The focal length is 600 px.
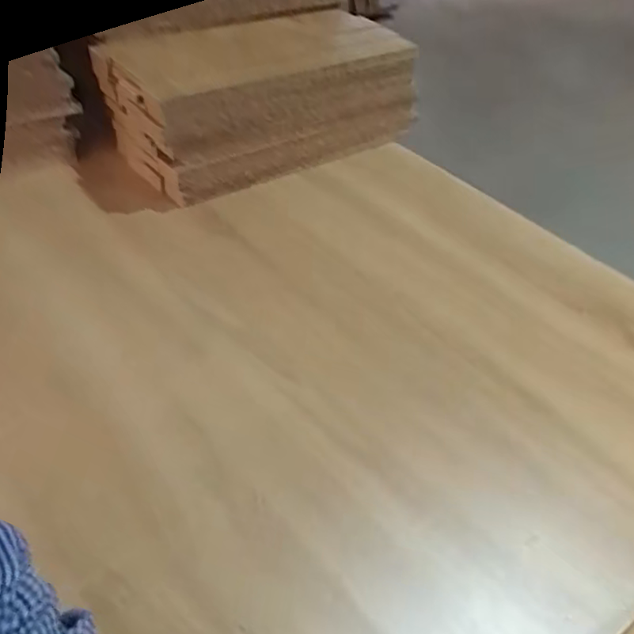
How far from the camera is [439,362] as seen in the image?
0.690m

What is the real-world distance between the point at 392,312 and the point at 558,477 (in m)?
0.264

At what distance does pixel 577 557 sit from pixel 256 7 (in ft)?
2.833

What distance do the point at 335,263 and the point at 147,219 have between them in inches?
10.13

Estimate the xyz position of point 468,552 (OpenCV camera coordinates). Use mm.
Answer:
(131, 204, 516)

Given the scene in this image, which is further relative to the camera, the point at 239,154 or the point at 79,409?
the point at 239,154

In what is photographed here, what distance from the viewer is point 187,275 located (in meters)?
0.705

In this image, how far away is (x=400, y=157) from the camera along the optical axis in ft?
3.177

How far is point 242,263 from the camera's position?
73.8 centimetres

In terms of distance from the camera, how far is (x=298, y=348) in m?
0.657

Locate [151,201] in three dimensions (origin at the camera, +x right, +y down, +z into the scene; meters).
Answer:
(-0.227, -0.159, 0.822)

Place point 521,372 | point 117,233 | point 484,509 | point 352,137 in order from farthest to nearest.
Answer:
point 352,137 > point 117,233 > point 521,372 > point 484,509

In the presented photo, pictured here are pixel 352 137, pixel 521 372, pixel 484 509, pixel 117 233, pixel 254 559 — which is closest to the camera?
pixel 254 559

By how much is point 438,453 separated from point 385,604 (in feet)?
0.525

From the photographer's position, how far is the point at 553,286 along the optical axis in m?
0.781

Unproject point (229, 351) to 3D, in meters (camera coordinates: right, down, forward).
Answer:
(-0.094, 0.036, 0.641)

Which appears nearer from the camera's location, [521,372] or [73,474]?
[73,474]

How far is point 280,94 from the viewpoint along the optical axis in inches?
32.27

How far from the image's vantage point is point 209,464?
0.540m

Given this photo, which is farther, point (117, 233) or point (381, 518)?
point (117, 233)

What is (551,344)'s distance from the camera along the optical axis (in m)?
0.709

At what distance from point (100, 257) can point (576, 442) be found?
1.882 ft

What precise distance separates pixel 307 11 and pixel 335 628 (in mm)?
923
